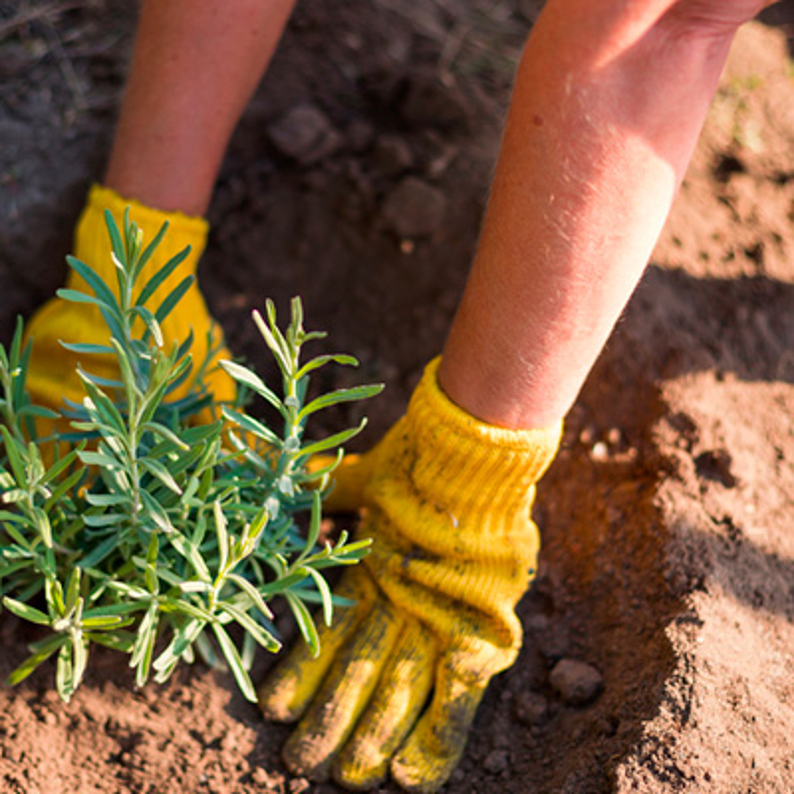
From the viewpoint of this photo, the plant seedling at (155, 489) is 67.2 cm away.
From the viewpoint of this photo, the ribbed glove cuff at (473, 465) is 71.5 cm away.
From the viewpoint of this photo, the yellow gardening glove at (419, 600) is 75.4 cm away.
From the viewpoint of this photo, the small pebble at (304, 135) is 92.1 cm away.
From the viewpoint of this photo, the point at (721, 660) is 71.8 cm away.
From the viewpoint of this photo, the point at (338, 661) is 75.7 cm away.
